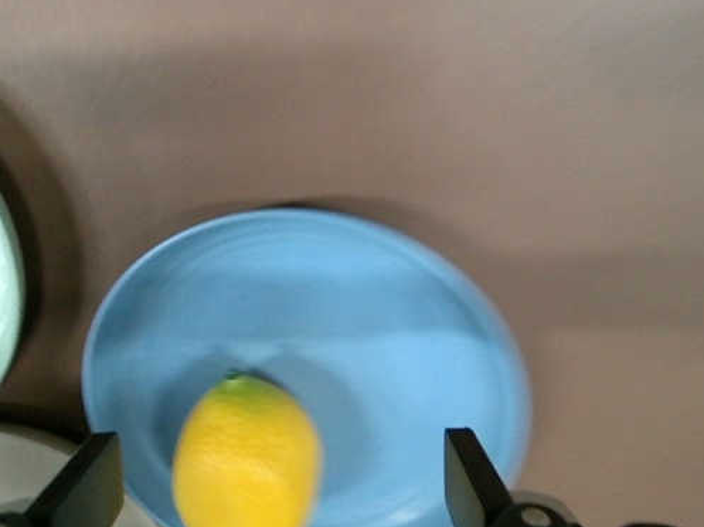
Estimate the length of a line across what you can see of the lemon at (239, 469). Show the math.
True size ≈ 6.4 cm
Opposite edges: (177, 449), (316, 495)
Size in the image = sqrt((316 - 177)^2 + (495 - 449)^2) = 146 px
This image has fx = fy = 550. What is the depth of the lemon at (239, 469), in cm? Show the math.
Depth = focal length * true size / size in the image = 550 * 6.4 / 146 = 24.1 cm
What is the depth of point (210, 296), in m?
0.25
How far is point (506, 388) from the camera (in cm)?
23.6
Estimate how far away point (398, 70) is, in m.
0.22
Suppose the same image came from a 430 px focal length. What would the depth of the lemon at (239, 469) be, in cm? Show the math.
Depth = focal length * true size / size in the image = 430 * 6.4 / 146 = 18.8 cm
